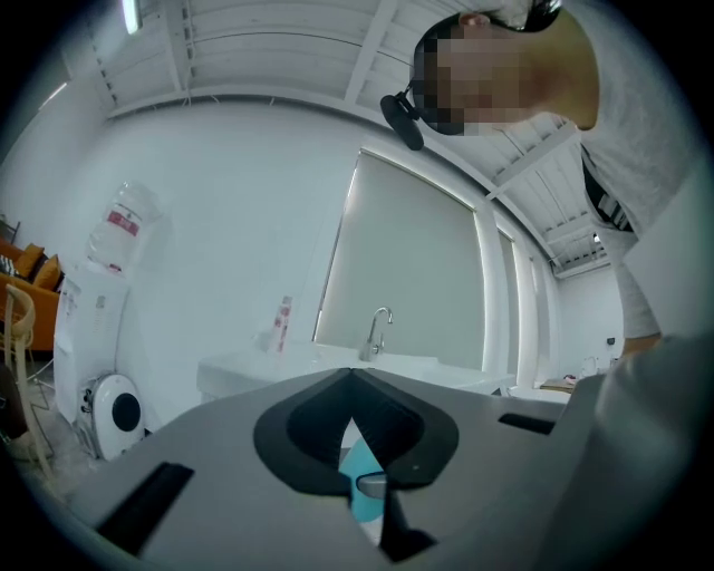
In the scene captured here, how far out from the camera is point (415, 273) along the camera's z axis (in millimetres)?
1218

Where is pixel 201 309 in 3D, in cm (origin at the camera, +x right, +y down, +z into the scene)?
(-70.9, 11.1, 60.7)

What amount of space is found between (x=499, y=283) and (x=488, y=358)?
74.1cm

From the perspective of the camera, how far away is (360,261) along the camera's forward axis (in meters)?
1.09

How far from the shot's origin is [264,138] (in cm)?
91.5

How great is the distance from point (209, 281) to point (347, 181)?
1.01 meters

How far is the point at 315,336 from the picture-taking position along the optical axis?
2.959ft

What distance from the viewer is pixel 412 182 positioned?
58.01 inches

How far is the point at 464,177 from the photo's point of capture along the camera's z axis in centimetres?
160.3

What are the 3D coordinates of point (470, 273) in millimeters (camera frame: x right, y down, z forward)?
(1114, -113, 1451)

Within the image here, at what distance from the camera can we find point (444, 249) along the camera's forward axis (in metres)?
1.39

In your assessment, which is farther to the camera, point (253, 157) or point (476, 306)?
point (476, 306)

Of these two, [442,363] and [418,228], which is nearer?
[442,363]

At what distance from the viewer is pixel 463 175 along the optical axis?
5.262 feet

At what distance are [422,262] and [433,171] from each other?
1.07 metres

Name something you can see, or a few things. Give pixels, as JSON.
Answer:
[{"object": "teal bottle", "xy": [359, 460]}]

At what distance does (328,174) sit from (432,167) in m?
1.16
